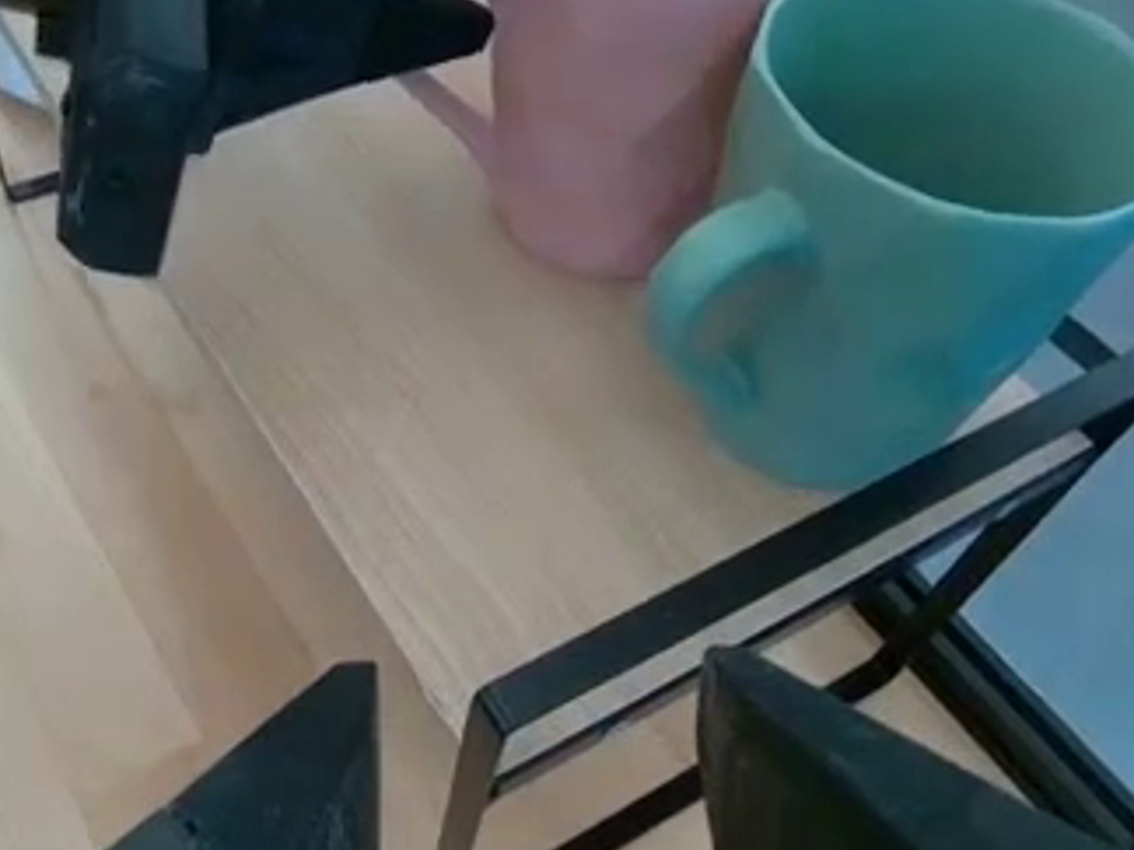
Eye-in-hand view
> Quick check: is the green mug less than 5 in wide?
yes
> In this wrist photo, which way must the green mug be shifted sideways to sit at the horizontal centre?
left
